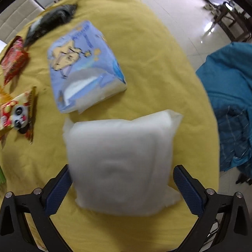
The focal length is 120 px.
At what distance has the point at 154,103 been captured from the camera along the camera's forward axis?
11.7cm

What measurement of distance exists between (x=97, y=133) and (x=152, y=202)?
0.092 metres

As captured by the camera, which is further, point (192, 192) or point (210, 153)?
point (210, 153)

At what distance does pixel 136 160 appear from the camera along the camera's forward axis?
0.323ft

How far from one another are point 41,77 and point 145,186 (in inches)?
7.20

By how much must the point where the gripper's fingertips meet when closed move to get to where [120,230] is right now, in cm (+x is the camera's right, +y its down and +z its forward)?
(-0.7, 11.5, 0.1)

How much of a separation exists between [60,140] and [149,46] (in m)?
0.150

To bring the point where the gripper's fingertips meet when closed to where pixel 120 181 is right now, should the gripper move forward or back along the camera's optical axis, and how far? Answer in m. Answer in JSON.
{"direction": "back", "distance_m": 0.025}

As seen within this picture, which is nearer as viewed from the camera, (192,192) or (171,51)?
(192,192)

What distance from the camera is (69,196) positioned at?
0.129m

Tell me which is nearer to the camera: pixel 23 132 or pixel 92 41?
pixel 92 41

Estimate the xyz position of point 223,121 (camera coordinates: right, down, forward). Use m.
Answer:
(0.350, -0.022, 0.321)

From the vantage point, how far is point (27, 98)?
125mm

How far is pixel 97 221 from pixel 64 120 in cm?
14.9

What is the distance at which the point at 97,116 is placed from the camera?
12.4cm

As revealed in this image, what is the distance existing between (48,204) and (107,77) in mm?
119

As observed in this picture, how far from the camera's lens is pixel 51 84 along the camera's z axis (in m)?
0.124

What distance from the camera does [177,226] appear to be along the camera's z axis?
125mm

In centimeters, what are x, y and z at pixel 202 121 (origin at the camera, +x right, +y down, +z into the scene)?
(8.8, -0.6, 11.7)

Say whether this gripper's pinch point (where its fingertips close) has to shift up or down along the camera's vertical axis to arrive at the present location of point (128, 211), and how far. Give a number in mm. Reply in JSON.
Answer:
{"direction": "down", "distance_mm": 52}

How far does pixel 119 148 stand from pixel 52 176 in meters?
0.109

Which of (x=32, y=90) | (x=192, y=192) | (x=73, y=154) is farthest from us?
(x=32, y=90)

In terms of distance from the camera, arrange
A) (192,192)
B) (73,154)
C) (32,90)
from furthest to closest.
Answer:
(32,90)
(73,154)
(192,192)

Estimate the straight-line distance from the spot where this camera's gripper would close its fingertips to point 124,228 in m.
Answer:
0.108

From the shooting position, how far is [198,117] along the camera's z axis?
0.117 metres

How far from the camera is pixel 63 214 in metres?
0.131

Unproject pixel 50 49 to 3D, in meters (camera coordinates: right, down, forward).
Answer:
(-0.101, -0.105, 0.113)
